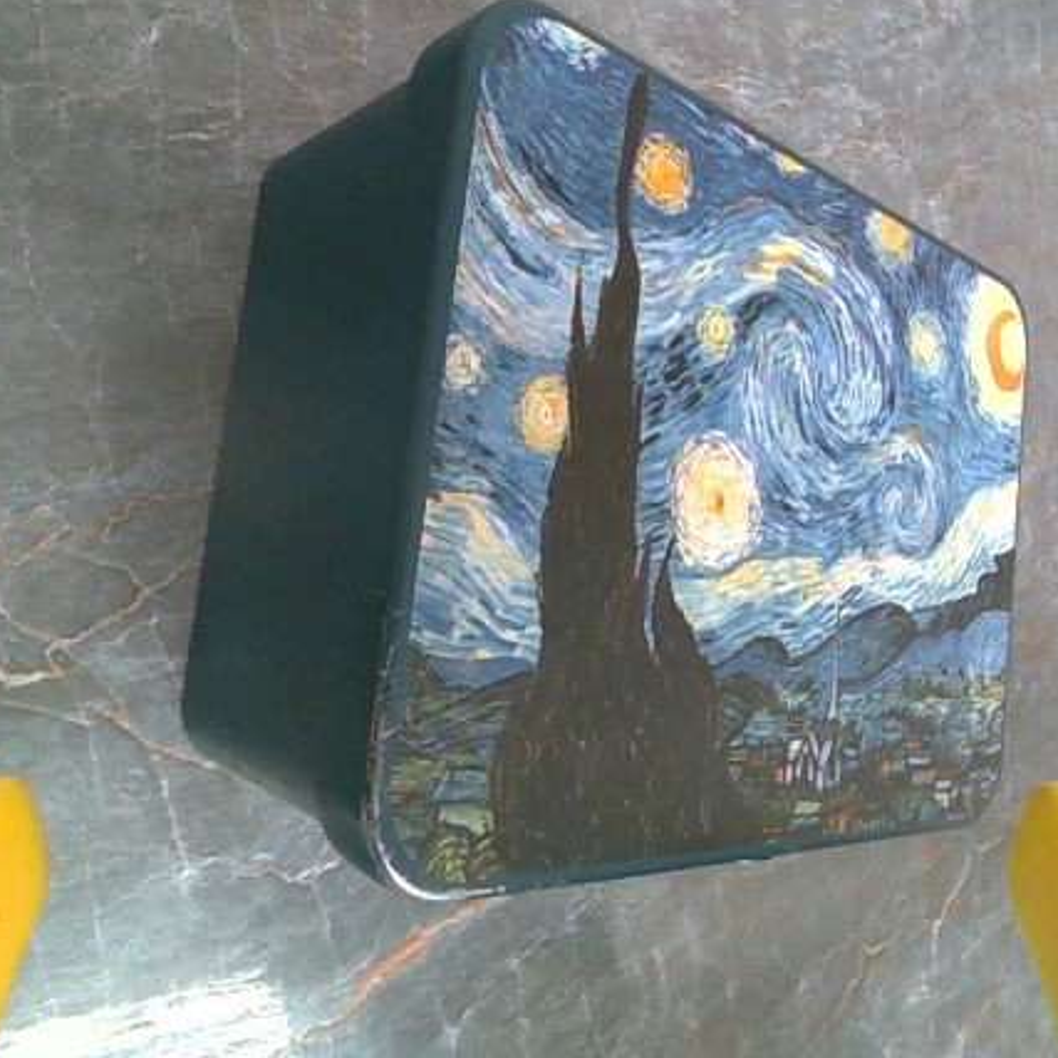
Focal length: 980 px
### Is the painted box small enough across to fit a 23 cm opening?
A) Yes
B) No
A

